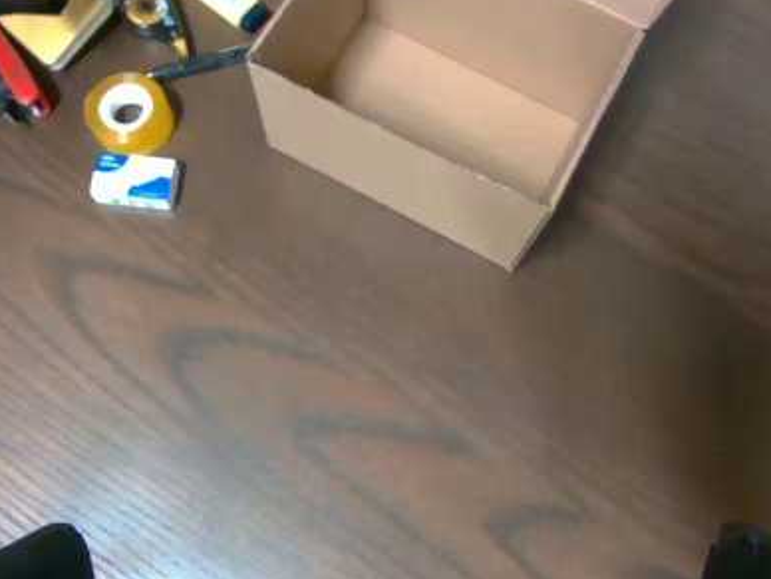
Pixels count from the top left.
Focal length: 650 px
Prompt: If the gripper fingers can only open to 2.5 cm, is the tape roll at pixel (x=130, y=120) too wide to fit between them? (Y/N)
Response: Y

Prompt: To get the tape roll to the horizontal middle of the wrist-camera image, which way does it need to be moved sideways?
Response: right

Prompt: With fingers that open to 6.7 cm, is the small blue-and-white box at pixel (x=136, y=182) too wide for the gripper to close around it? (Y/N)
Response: N

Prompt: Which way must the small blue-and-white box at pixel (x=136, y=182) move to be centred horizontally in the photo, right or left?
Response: right

